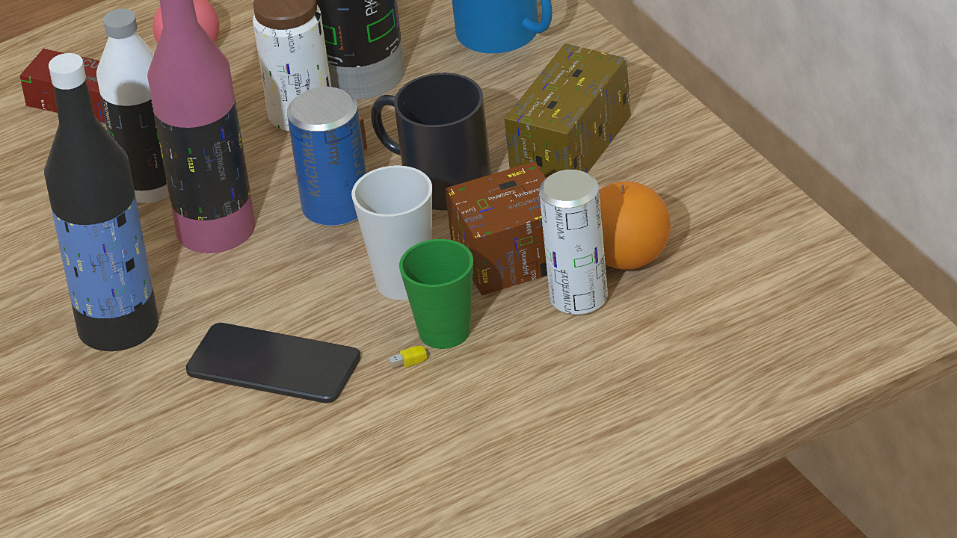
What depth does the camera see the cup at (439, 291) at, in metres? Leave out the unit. 3.25
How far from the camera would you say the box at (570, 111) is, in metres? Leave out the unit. 3.44
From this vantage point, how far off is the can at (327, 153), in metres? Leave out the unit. 3.39
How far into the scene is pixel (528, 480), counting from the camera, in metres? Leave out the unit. 3.16
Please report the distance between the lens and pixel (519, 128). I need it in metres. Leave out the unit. 3.44
